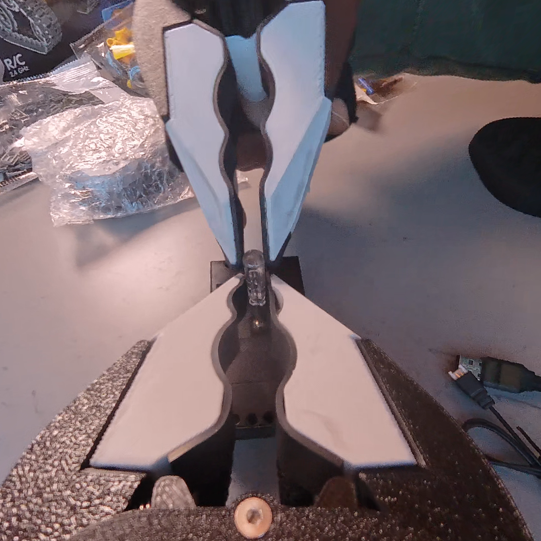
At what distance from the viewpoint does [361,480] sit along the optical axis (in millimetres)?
57

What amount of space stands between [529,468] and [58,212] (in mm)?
314

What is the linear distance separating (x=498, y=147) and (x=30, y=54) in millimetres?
509

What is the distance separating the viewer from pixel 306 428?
0.067 meters

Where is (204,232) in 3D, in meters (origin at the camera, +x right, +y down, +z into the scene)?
(-0.051, -0.026, 0.257)

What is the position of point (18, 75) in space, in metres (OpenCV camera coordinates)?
(-0.294, -0.220, 0.405)

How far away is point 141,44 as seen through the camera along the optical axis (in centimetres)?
14.9

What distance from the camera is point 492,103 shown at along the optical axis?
0.392 meters

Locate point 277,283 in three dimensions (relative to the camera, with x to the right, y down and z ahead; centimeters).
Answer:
(0.3, 0.7, 12.6)

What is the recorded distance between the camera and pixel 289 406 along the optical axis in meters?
0.071

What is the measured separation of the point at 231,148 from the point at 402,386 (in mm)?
109

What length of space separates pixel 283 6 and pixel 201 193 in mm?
80

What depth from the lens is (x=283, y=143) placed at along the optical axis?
12.9cm

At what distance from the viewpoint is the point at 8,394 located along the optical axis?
6.70 inches

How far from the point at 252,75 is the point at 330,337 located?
0.435ft

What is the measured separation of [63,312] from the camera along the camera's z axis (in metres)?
0.206

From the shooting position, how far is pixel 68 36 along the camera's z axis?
0.438 metres

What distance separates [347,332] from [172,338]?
5.3 cm
